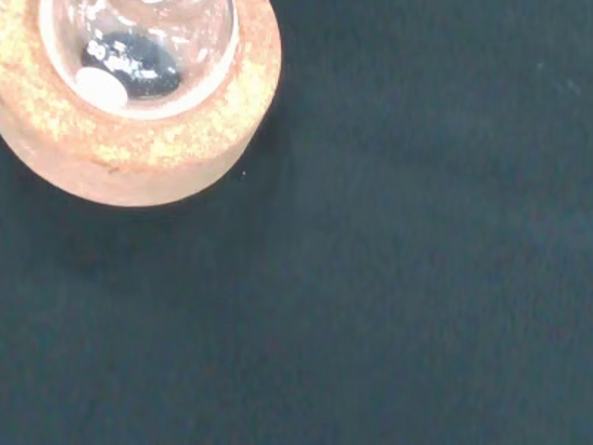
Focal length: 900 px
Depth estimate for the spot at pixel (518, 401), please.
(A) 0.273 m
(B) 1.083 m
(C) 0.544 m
A
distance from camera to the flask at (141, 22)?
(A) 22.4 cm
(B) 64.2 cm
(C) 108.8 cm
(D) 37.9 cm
A
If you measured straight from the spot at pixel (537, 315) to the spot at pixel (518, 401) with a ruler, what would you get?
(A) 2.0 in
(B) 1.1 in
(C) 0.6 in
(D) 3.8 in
B
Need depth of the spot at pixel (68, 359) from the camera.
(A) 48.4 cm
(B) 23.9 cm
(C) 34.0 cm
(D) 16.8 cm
B
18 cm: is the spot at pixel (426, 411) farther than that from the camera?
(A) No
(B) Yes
B
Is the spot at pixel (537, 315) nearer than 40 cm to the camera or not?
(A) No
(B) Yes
B
